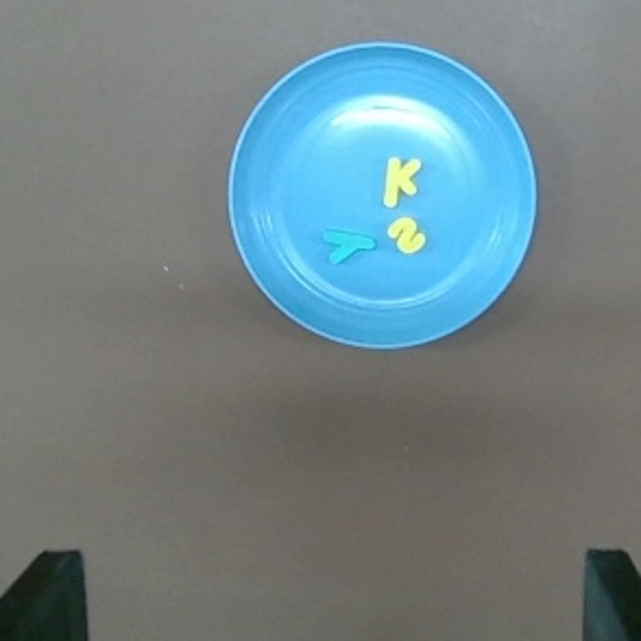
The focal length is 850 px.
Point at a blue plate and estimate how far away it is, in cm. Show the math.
Location: (380, 175)
Edges: (230, 196), (535, 196)
Size in pixels = 535 − 230 = 305 px
Physical size ≈ 19.7 cm
Distance = focal length × physical size ÷ size in pixels = 850 × 19.7 ÷ 305 = 54.9 cm
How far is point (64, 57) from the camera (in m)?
0.565
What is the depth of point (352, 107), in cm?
55.5
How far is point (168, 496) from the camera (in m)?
0.607
